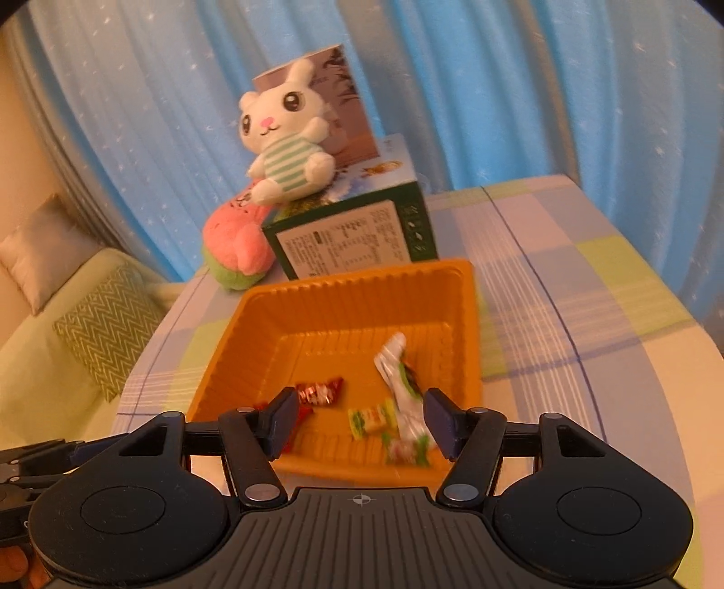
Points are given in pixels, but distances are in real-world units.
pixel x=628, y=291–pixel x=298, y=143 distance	424 millimetres.
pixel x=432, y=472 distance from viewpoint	198 millimetres.
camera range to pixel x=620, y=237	355 millimetres.
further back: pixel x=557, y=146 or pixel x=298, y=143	Pixel x=557, y=146.
